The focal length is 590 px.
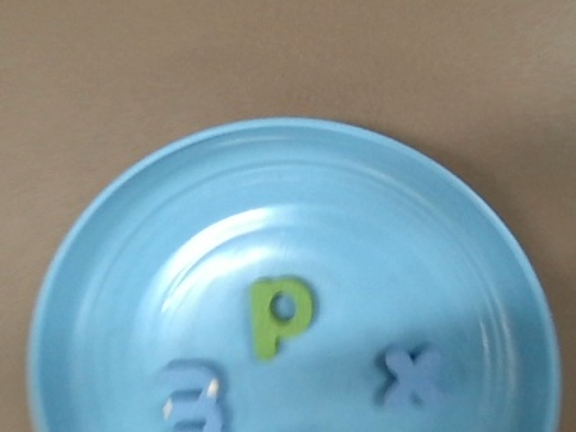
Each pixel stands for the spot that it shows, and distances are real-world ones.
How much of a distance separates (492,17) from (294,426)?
180mm

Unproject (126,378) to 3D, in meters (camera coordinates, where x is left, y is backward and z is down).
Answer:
(0.068, -0.244, 0.069)

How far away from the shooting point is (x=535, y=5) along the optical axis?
0.23 metres

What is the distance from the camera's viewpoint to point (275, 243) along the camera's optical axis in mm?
235

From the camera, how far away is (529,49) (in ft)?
0.74

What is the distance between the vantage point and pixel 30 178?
251 mm

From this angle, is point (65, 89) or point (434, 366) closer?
point (434, 366)

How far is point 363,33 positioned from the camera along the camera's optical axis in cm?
23.3

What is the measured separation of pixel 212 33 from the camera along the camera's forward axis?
0.24 metres

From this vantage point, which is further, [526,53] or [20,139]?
[20,139]

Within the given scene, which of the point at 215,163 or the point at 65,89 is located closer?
the point at 215,163

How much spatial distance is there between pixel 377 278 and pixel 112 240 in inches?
4.14

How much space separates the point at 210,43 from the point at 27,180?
0.10 metres

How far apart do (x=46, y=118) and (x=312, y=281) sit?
128mm

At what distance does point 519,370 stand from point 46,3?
9.28 inches

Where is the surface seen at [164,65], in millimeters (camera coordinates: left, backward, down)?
(49, -242, -59)

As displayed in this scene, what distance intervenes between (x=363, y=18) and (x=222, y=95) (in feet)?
0.20

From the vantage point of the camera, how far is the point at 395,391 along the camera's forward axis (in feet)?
0.75

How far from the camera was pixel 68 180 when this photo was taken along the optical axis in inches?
9.81

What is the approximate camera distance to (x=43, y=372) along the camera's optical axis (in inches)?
8.96

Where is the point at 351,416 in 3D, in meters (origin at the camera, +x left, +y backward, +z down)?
(-0.026, -0.235, 0.083)
